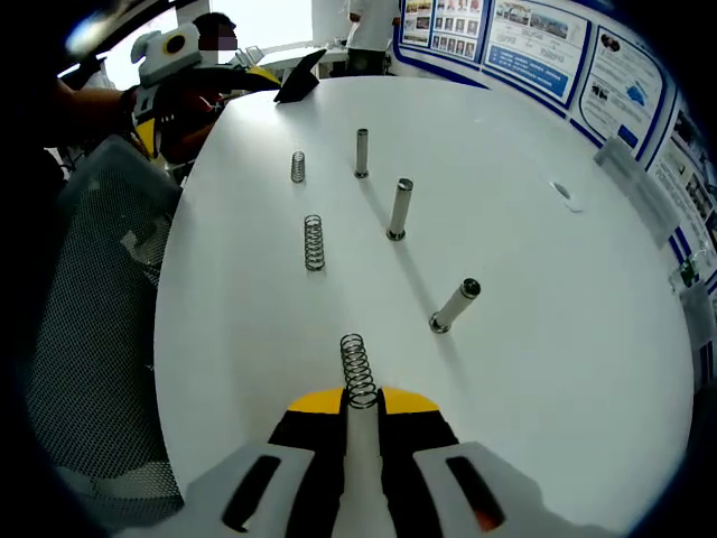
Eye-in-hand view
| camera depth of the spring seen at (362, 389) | 14 centimetres |
